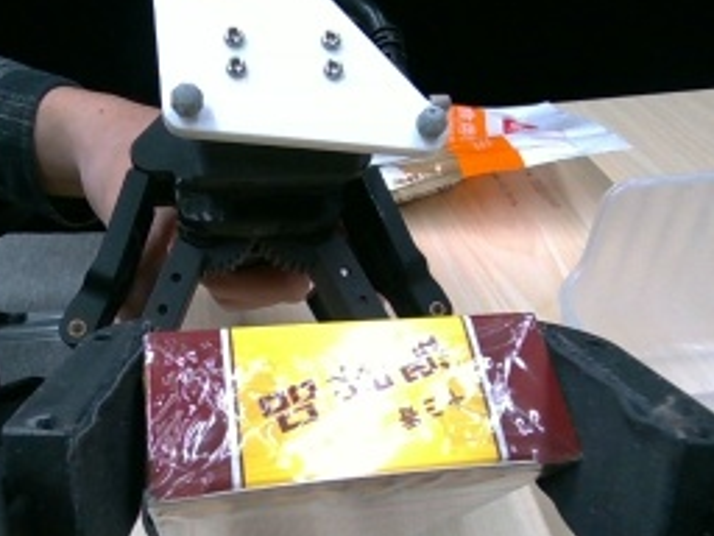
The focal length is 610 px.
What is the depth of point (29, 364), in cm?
123.2
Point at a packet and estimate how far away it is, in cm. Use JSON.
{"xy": [517, 138], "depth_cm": 39.6}
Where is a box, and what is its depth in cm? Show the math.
Location: (341, 431)
Edge pixels: (148, 459), (574, 433)
Size in the image = √((574 - 148)² + (459 - 433)²) = 427 px
Real size ≈ 5.7 cm
Distance from the camera = focal length · real size / size in the image = 610 · 5.7 / 427 = 8.1 cm
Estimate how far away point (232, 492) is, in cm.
7.5
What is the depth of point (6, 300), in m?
1.346
